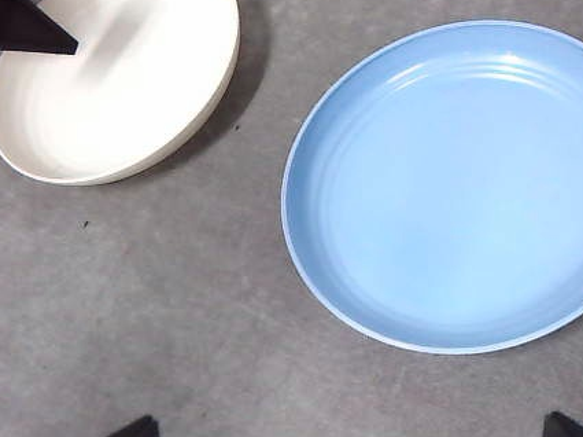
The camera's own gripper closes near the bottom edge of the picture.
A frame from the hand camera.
**Question:** If the hand keeps moving straight where it points, how far until the fingertips are level with the white plate at 95,116? Answer in cm. Roughly is fine. Format: JSON
**Answer:** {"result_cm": 36}

**Question:** hmm, the white plate at 95,116... left of my hand or right? Format: JSON
**Answer:** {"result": "left"}

**Question:** Which ways, and how much each, should the gripper shift so its fingertips land on the blue plate at 472,180? Answer in cm. Roughly is fine. Format: JSON Positive means right and up and forward.
**Answer:** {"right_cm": 7, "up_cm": 0, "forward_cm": 24}

